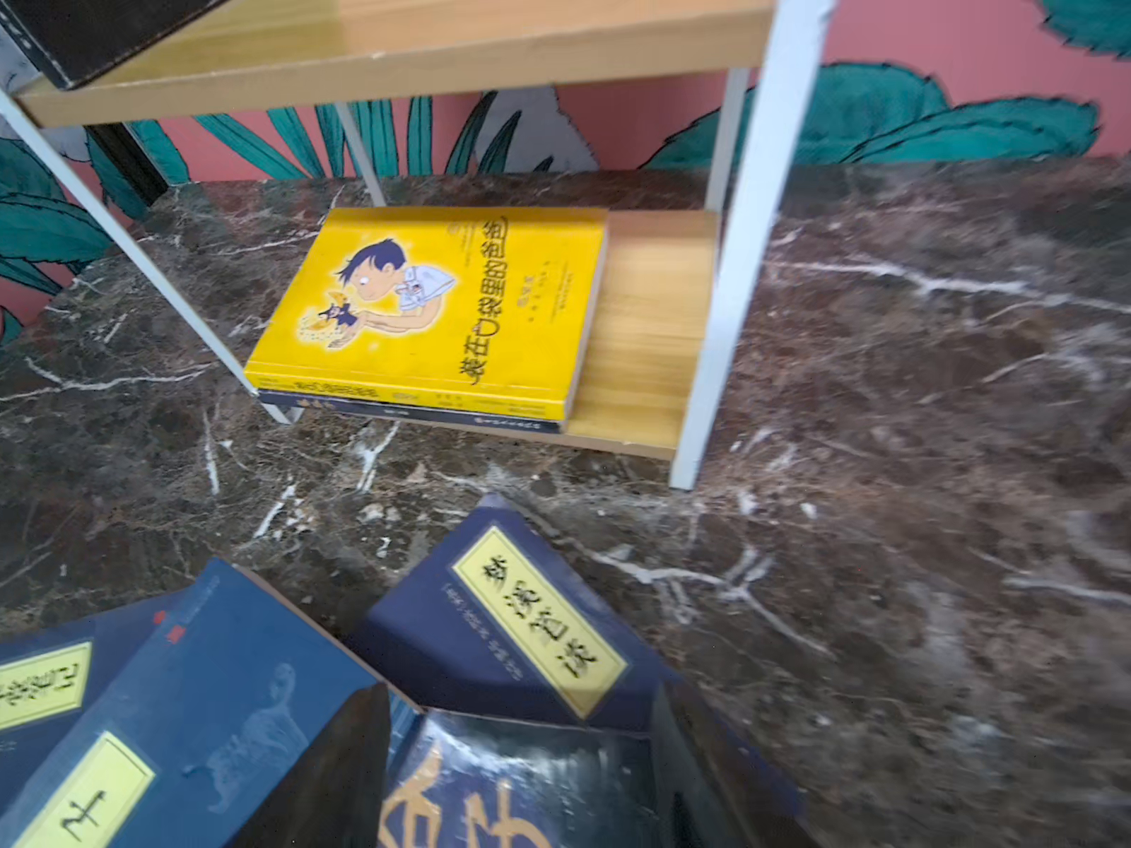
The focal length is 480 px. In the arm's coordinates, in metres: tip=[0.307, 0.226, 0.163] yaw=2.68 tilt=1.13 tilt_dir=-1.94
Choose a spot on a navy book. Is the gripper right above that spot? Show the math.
Navy book: pixel (418, 415)
Where the gripper would land: (569, 768)
Gap right in the picture ~ -0.077 m
Gap up in the picture ~ 0.167 m
Picture right, in the arm's axes = (cos(yaw), sin(yaw)) = (cos(2.68), sin(2.68)) = (-0.895, 0.445)
Picture up, in the arm's axes = (-sin(yaw), cos(yaw)) = (-0.445, -0.895)
Move = gap right * picture right + gap up * picture up = -0.077 * (-0.895, 0.445) + 0.167 * (-0.445, -0.895) = (-0.005, -0.184) m
Target = tip + move = (0.307, 0.226) + (-0.005, -0.184) = (0.302, 0.042) m
Distance to move = sqrt((-0.005)**2 + (-0.184)**2) = 0.184 m
Lined up (within 0.02 m)? 0.184 >= 0.02, so no
